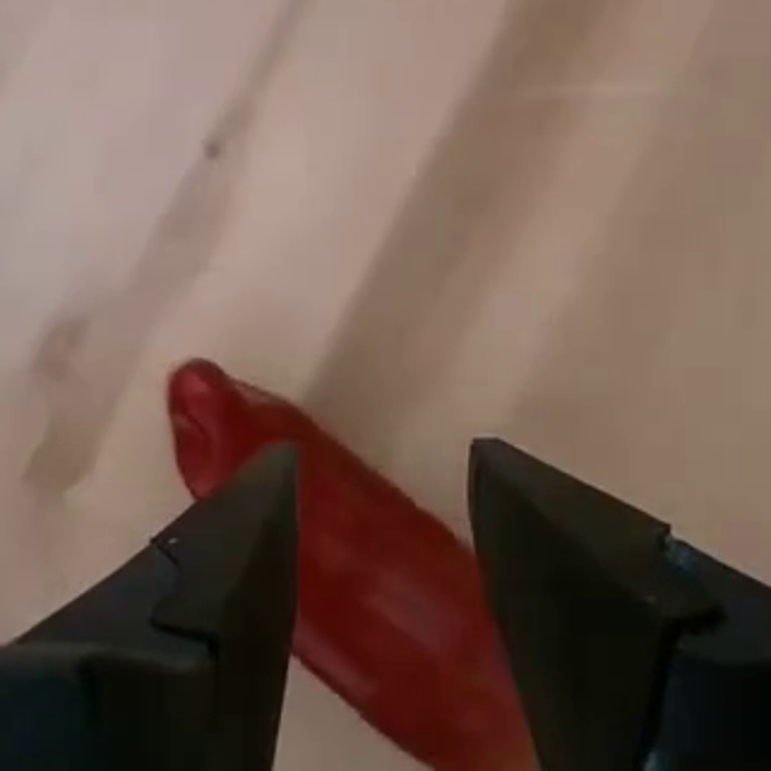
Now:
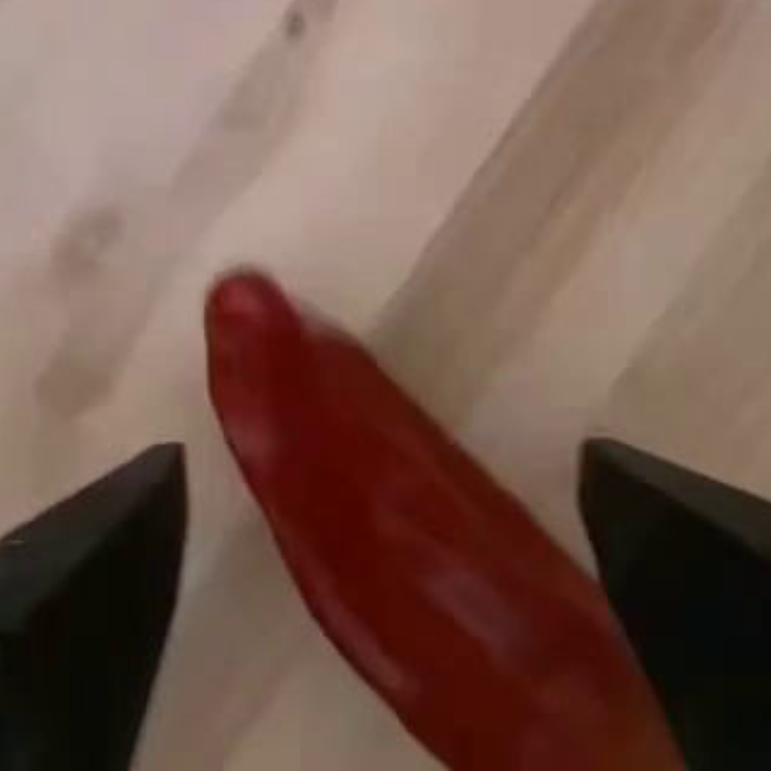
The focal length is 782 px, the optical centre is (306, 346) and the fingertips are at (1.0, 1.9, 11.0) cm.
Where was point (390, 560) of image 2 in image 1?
[336, 584]
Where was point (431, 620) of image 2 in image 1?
[374, 628]
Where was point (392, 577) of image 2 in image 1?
[340, 598]
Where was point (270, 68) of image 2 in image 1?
[197, 186]
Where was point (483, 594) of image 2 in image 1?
[416, 599]
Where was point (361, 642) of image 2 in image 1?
[323, 654]
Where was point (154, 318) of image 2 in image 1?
[121, 408]
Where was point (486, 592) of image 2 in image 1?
[418, 597]
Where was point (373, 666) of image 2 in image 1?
[334, 672]
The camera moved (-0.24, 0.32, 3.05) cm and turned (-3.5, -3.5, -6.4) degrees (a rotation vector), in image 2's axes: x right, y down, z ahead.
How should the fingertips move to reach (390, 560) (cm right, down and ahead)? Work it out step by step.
In image 1: (336, 584)
Lens distortion: small
With the camera's turn undone = (336, 584) rotated by (3.5, 3.5, 6.4) degrees = (359, 538)
Disparity in x = 359 - 390 = -31 px
Pixels from centre = 359 - 306 = 53 px
Depth = (focal length * move right - pixels from centre * move ahead) / disparity = (782 * (-0.24) - 53 * 3.05) / (-31) = (-187.68 - 161.65) / (-31) = -349.33 / (-31) = 11.3 cm
Right of the camera = (x - centre x) * depth / focal length = (390 - 306) * 11.3 / 782 = 1.2 cm
Down from the camera = (y - centre y) * depth / focal length = (560 - 346) * 11.3 / 782 = 3.1 cm
Offset = (right, down, depth) - fingertips = (1.2, 3.1, 11.3) - (1.0, 1.9, 11.0) = (0.2, 1.2, 0.3) cm
Would the fingertips close on that exact spot? maybe
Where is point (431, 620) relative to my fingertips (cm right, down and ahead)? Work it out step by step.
In image 1: (374, 628)
Lens distortion: small
With the camera's turn undone = (374, 628) rotated by (3.5, 3.5, 6.4) degrees = (392, 585)
Disparity in x = 392 - 431 = -39 px
Pixels from centre = 392 - 306 = 86 px
Depth = (focal length * move right - pixels from centre * move ahead) / disparity = (782 * (-0.24) - 86 * 3.05) / (-39) = (-187.68 - 262.3) / (-39) = -449.98 / (-39) = 11.5 cm
Right of the camera = (x - centre x) * depth / focal length = (431 - 306) * 11.5 / 782 = 1.8 cm
Down from the camera = (y - centre y) * depth / focal length = (620 - 346) * 11.5 / 782 = 4.0 cm
Offset = (right, down, depth) - fingertips = (1.8, 4.0, 11.5) - (1.0, 1.9, 11.0) = (0.8, 2.1, 0.5) cm
Would the fingertips close on that exact spot? no
